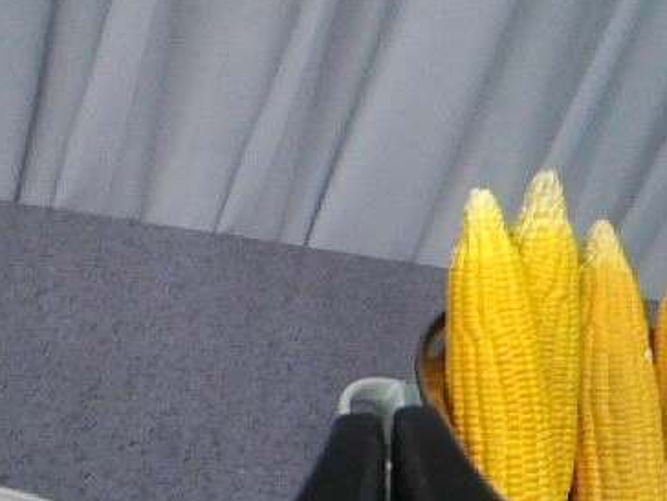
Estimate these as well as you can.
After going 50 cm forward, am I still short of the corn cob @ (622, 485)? no
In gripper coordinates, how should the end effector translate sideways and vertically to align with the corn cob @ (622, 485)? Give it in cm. 12.4 cm right, 20.8 cm down
